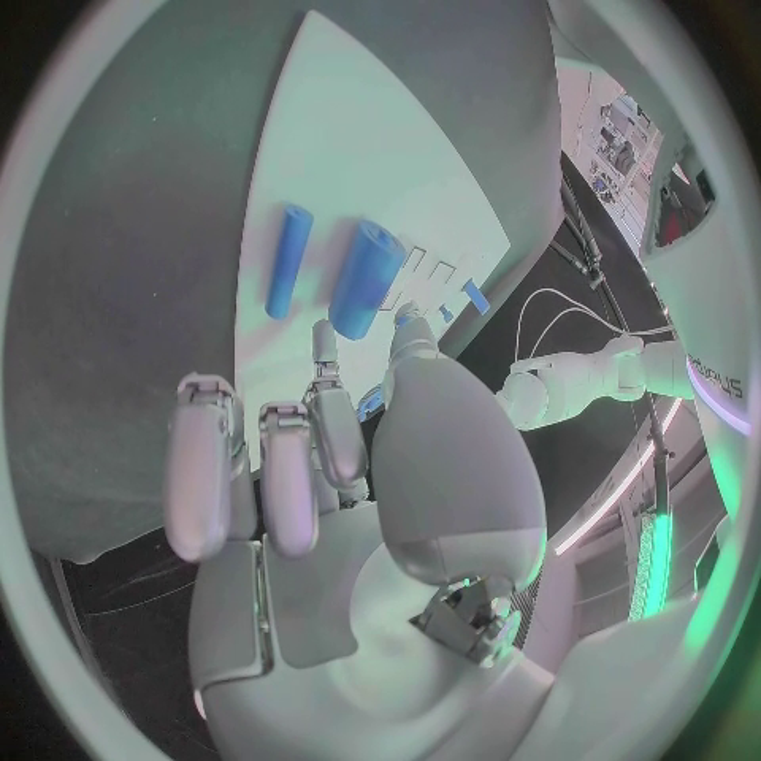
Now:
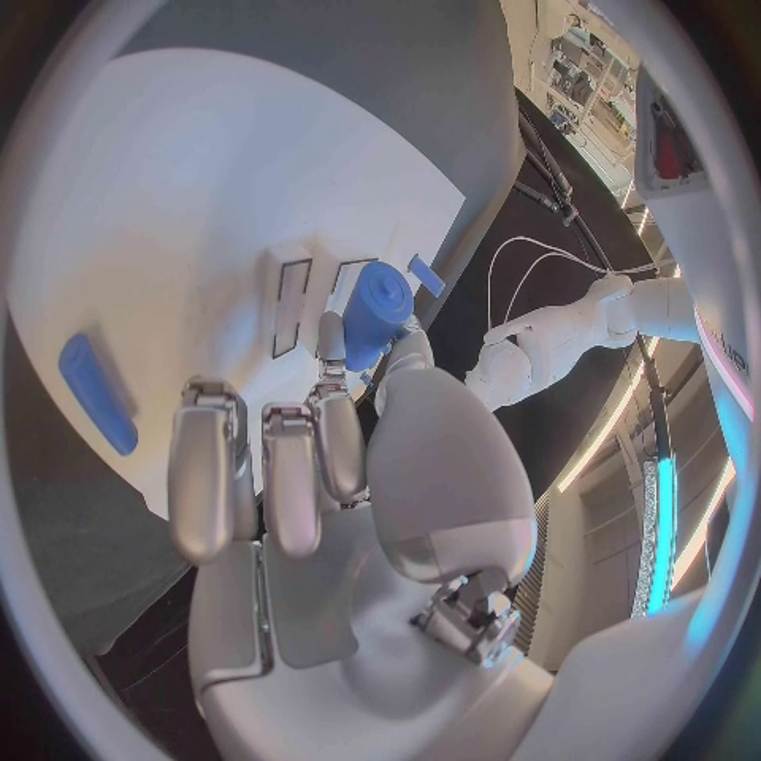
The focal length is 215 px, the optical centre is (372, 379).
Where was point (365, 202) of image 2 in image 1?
[454, 228]
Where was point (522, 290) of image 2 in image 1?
[546, 340]
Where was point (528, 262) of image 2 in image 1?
[555, 312]
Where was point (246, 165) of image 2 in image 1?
[414, 181]
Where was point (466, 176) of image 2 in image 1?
[514, 228]
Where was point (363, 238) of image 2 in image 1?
[446, 252]
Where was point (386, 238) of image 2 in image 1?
[456, 258]
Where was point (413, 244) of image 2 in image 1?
[469, 270]
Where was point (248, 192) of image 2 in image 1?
[409, 196]
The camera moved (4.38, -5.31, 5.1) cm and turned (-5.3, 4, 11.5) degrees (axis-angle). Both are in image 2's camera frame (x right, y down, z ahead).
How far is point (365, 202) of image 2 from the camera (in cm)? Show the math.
Match in image 1: (454, 228)
Lens distortion: too large to triangulate
Depth ~ 11.8 cm
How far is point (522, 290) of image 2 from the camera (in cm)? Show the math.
Match in image 1: (546, 340)
Lens distortion: too large to triangulate
Depth ~ 58.3 cm
